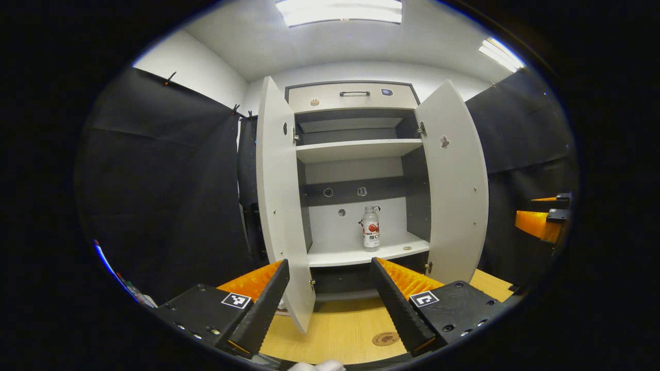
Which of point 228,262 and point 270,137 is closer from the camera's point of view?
point 270,137

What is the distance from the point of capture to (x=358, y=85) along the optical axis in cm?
52.1

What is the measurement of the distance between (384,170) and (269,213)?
2.058 feet

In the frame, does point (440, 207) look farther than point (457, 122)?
Yes

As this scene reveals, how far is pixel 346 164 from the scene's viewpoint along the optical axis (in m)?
0.753

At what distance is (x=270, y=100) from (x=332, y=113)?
1.014 ft

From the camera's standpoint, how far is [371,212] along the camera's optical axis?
57.7cm

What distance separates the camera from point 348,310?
511 mm

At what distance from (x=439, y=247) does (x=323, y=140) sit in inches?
27.71

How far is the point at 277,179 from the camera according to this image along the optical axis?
322 millimetres

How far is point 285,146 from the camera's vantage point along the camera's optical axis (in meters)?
0.402

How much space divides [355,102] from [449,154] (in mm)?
378

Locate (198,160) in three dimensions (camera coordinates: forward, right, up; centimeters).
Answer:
(63.3, -66.1, 15.7)

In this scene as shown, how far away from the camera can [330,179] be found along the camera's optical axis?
0.751 metres

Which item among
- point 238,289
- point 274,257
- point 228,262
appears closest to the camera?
point 238,289

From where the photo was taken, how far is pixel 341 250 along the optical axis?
603mm

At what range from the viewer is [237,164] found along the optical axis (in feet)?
3.017

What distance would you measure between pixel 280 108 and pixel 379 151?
0.432m

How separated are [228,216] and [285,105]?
0.748 metres

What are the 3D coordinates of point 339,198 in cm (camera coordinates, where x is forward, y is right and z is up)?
(74.9, 4.5, -5.7)

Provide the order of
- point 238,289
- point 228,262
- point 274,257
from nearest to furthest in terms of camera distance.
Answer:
point 238,289
point 274,257
point 228,262

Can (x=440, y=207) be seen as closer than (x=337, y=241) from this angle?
Yes

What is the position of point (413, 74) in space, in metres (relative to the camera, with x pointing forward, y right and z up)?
(1.125, 0.854, 1.302)
